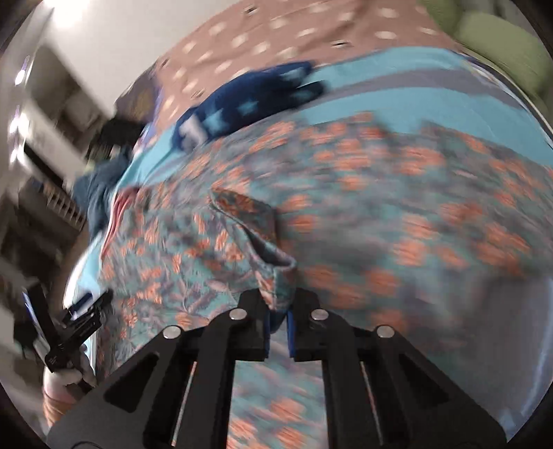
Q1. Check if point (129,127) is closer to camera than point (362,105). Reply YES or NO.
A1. NO

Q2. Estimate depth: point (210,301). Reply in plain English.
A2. The distance between the lens and point (210,301) is 16.2 centimeters.

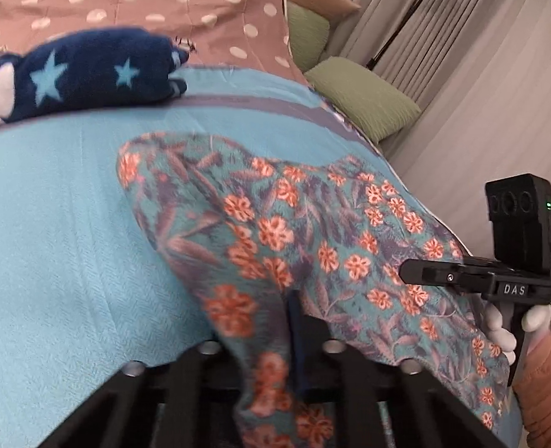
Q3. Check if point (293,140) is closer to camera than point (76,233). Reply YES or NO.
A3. NO

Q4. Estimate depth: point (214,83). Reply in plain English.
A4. The distance between the lens and point (214,83) is 55.2 centimeters.

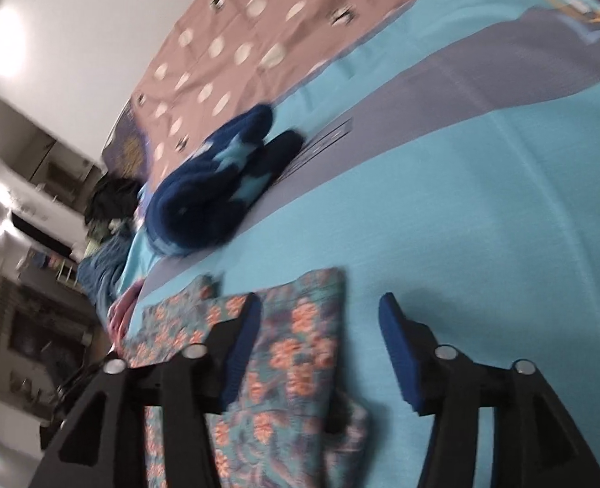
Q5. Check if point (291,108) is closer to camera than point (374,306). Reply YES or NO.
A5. NO

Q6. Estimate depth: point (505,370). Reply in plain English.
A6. The distance between the lens and point (505,370) is 6.6 centimeters.

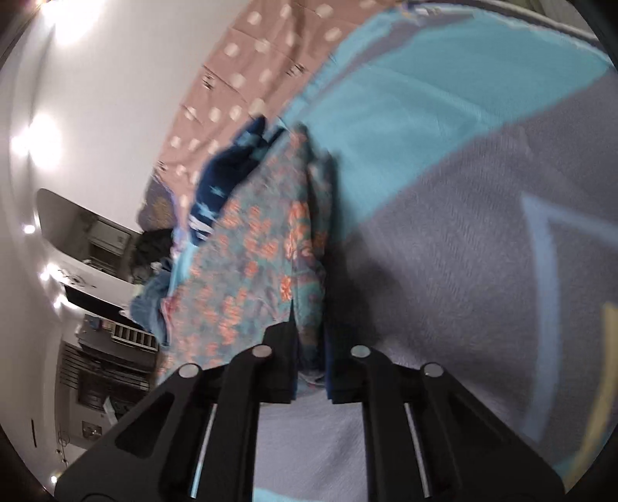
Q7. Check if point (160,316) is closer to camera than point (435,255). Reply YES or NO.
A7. NO

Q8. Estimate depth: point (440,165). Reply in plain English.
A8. The distance between the lens and point (440,165) is 11.8 centimeters.

